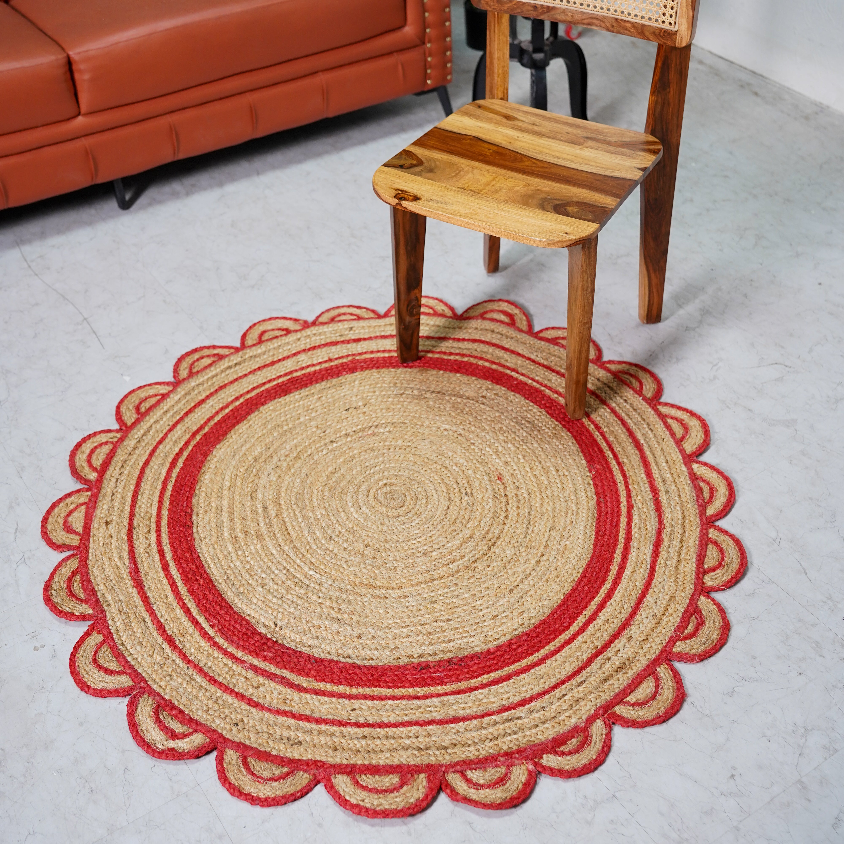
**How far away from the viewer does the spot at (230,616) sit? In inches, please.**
about 96.4 inches

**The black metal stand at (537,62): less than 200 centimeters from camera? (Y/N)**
N

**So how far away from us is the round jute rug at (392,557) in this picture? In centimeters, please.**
about 253.1 centimeters

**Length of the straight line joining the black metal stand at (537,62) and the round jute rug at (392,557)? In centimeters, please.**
about 142.1 centimeters

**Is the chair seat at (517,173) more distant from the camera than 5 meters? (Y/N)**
N

